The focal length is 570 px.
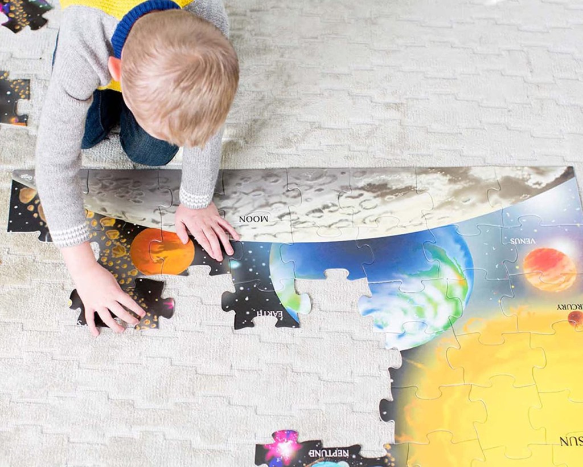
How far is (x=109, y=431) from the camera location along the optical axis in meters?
1.00

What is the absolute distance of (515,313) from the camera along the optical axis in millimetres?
1089

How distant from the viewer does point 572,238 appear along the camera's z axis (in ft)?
3.80

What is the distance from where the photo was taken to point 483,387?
103 centimetres

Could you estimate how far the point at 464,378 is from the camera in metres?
1.04

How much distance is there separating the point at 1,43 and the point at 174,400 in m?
0.92

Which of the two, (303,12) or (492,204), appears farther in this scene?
(303,12)

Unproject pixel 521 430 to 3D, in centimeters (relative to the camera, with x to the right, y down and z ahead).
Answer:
(41, 35, 101)

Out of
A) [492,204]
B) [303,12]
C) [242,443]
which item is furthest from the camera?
[303,12]

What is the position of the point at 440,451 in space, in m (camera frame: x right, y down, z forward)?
(0.26, 0.38, 0.99)

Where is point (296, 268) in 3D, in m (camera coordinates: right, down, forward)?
(0.01, 0.07, 1.11)

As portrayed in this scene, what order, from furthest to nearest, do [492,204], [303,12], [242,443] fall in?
[303,12], [492,204], [242,443]

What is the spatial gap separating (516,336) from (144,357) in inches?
27.3

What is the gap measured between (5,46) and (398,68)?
0.91 m

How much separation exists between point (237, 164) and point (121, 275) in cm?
33

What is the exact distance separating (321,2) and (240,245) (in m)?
0.68

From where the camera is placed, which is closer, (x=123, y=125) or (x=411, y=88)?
(x=123, y=125)

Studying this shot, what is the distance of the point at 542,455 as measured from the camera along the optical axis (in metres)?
0.99

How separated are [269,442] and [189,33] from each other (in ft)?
2.23

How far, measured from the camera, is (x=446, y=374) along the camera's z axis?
1.04m

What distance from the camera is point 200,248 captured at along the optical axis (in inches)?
44.4

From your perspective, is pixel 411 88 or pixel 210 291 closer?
pixel 210 291

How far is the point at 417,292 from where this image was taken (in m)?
1.10
